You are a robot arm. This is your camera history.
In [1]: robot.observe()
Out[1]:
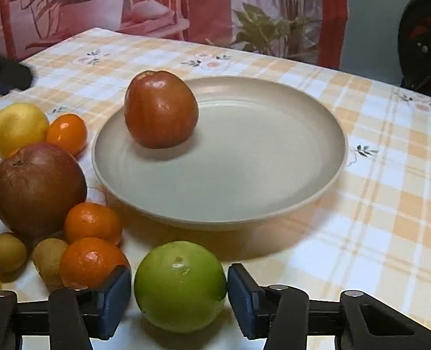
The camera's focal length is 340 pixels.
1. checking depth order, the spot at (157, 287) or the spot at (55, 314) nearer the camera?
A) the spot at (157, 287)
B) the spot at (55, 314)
B
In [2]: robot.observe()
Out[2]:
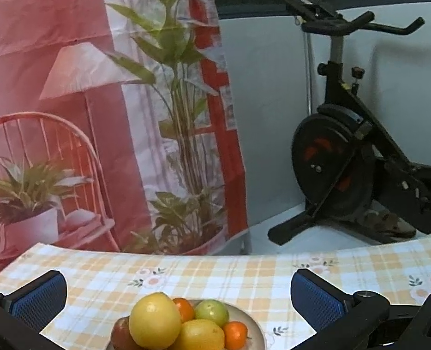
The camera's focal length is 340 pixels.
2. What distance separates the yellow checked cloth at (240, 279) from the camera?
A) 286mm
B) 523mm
B
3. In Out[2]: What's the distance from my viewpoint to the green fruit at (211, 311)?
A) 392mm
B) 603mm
A
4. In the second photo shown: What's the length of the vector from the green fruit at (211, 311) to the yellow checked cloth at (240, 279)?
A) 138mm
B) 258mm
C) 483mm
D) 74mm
A
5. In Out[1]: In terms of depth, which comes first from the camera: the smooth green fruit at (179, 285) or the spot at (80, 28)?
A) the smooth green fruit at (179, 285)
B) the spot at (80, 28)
A
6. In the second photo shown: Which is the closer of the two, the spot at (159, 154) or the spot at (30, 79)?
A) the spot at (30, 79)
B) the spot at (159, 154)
A
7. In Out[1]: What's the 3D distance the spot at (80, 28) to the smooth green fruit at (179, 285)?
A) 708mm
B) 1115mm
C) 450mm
A
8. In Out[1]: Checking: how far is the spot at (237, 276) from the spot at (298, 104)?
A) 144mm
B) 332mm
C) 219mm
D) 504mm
C
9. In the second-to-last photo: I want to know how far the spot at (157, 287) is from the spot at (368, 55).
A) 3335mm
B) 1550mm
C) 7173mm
B
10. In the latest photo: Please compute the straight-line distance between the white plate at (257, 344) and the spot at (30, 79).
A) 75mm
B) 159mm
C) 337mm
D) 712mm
D
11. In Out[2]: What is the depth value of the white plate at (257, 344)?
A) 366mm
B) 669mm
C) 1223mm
A
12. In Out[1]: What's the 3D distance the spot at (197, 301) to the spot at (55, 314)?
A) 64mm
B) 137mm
A
